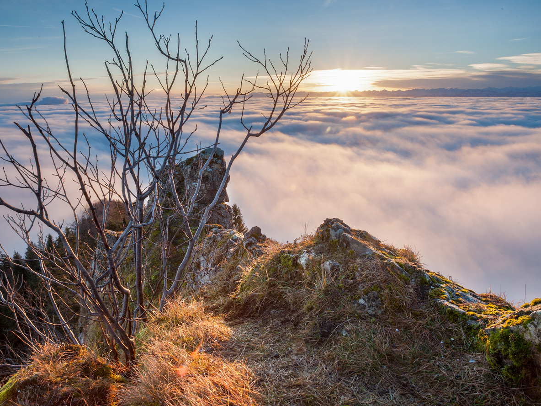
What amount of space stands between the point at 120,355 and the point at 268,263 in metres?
3.25

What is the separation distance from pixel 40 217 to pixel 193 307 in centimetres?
295

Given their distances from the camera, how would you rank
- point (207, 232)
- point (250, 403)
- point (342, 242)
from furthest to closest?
point (207, 232) > point (342, 242) > point (250, 403)

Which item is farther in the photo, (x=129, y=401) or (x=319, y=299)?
(x=319, y=299)

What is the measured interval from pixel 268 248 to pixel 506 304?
4180 millimetres

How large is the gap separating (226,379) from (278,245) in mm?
3630

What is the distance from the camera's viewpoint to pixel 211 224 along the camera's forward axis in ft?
35.2

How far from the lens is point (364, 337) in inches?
162

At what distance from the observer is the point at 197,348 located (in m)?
4.28

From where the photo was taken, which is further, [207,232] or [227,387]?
[207,232]

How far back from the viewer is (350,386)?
11.5 feet

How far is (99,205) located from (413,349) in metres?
23.6

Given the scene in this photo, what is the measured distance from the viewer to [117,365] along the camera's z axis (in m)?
4.49

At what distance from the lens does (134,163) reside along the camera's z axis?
4377 millimetres

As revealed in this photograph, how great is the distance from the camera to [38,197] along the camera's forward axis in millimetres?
3033

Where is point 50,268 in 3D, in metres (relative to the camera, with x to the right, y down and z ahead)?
(-3.79, 1.15, 5.50)

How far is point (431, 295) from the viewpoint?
4617 millimetres

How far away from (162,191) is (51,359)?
293 cm

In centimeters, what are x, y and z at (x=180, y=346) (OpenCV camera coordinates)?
(-123, 196, 431)

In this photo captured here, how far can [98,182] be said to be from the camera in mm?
4776

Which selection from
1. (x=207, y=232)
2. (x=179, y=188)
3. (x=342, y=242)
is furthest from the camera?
(x=179, y=188)

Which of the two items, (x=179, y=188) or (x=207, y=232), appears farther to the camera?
(x=179, y=188)

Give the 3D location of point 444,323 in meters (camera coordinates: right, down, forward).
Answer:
(2.30, 1.60, 4.21)
